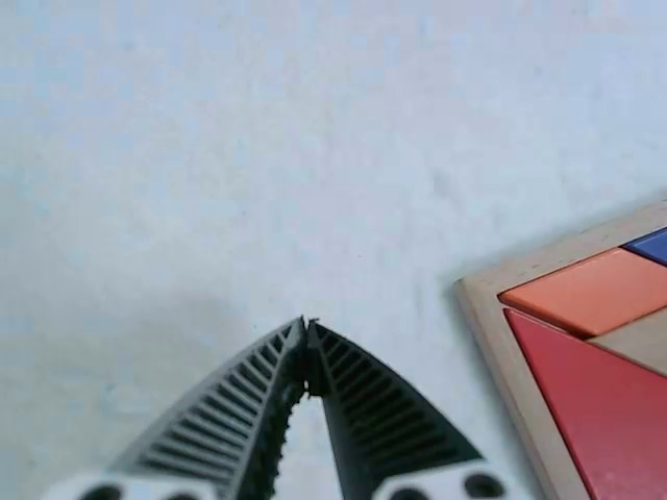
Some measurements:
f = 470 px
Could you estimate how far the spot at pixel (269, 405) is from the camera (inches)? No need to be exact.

Around 4 in.

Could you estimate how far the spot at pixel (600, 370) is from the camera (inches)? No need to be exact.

Around 6 in.

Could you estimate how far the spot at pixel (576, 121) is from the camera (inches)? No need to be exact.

Around 8 in.

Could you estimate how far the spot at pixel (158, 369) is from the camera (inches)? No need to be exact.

Around 6 in.

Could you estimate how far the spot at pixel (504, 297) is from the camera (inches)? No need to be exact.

Around 6 in.

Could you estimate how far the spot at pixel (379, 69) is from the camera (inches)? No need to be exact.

Around 8 in.

